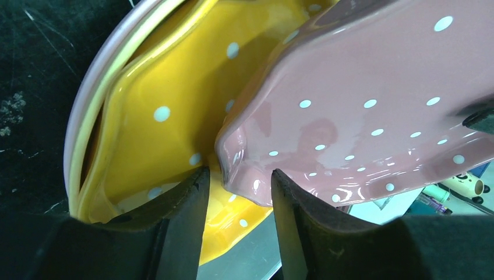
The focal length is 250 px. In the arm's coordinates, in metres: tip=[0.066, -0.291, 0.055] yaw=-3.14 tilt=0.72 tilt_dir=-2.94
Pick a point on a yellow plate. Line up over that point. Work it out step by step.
Yellow plate: pixel (163, 116)
Spot straight below the gripper: (238, 172)
Error right in the image ≈ -0.032 m
Error up in the image ≈ 0.051 m
Image right, in the arm's axes = (cos(yaw), sin(yaw)) = (cos(-3.14), sin(-3.14)) = (-1.000, -0.002)
Image up, in the arm's axes = (-sin(yaw), cos(yaw)) = (0.002, -1.000)
Move = error right × image right + error up × image up = -0.032 × (-1.000, -0.002) + 0.051 × (0.002, -1.000) = (0.032, -0.051) m
New position = tip + move = (0.066, -0.291) + (0.032, -0.051) = (0.098, -0.342) m
Distance to move = √(0.032² + (-0.051)²) = 0.060 m
Lined up before moving (within 0.02 m)? 0.060 ≥ 0.02, so no
